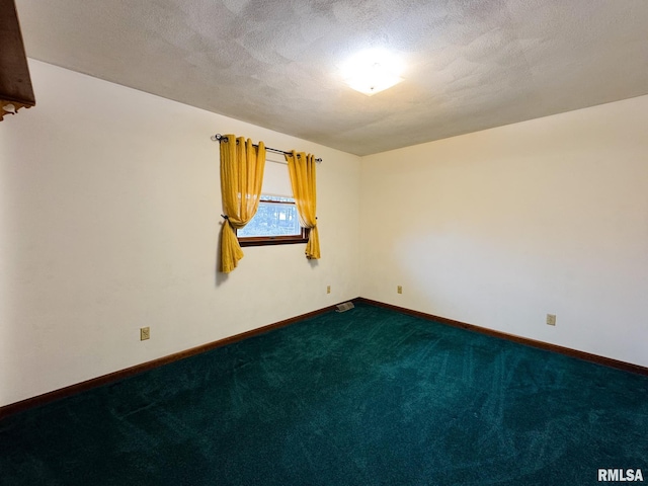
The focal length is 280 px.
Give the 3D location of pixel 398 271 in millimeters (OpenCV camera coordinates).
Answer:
(1133, 439, 4211)

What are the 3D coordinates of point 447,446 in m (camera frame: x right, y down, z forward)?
(0.73, 1.20, 1.64)

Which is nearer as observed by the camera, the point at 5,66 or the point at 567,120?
the point at 5,66

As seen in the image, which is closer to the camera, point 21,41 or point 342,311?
point 21,41

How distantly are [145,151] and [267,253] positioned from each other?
160cm

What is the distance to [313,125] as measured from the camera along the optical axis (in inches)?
124

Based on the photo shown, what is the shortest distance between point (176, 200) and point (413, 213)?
9.95ft

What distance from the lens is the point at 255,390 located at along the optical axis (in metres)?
2.18

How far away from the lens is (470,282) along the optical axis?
350 centimetres

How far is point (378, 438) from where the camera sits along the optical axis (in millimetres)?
1694

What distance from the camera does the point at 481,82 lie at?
2207 mm

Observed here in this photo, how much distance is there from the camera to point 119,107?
2277 millimetres

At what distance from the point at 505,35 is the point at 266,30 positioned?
144 cm

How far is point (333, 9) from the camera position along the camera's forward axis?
1477mm

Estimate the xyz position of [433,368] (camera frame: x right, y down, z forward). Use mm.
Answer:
(1014, 1154, 2553)

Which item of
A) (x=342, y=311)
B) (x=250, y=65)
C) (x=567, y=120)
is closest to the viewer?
(x=250, y=65)

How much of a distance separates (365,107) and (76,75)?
7.70 feet

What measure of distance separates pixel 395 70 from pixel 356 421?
250 centimetres

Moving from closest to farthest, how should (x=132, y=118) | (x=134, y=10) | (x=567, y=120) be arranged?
1. (x=134, y=10)
2. (x=132, y=118)
3. (x=567, y=120)

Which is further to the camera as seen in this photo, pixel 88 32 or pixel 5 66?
pixel 88 32

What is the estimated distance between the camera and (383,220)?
4371 millimetres

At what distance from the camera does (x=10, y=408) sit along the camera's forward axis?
74.0 inches

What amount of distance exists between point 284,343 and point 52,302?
6.45 feet
